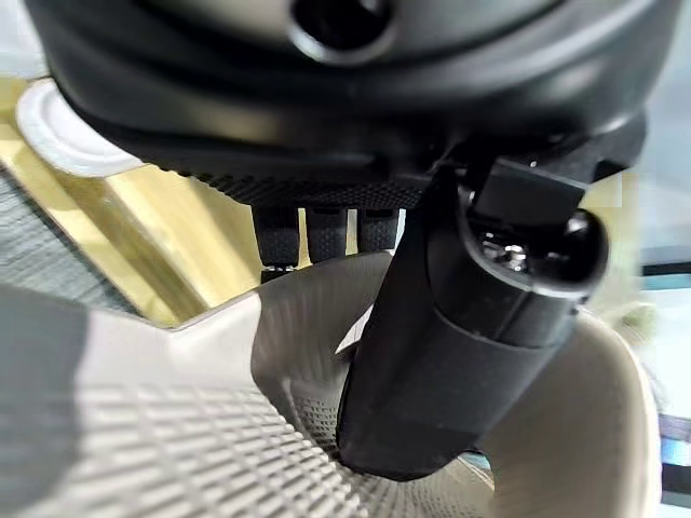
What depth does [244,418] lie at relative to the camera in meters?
0.07

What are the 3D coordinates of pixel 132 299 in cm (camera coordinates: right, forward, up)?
(-30.4, 43.5, -3.6)

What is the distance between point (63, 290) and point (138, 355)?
1.707ft

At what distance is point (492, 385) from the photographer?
6.7 cm

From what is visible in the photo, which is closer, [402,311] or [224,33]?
[224,33]

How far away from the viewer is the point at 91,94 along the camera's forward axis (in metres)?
0.05

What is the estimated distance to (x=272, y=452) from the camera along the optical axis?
7.4 centimetres

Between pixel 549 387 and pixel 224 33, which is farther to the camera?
pixel 549 387

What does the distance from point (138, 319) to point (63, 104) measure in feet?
0.96

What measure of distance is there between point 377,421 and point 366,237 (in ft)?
0.25

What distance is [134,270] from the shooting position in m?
0.44

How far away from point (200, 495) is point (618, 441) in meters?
0.08

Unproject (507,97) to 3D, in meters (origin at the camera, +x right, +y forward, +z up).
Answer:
(0.021, 0.046, 0.024)

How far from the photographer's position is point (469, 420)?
7.4 cm

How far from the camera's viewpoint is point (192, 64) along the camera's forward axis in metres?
0.04

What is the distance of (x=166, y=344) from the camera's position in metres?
0.07

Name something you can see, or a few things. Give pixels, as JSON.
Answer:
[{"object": "slipper", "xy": [162, 431]}]

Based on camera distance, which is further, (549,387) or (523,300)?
(549,387)
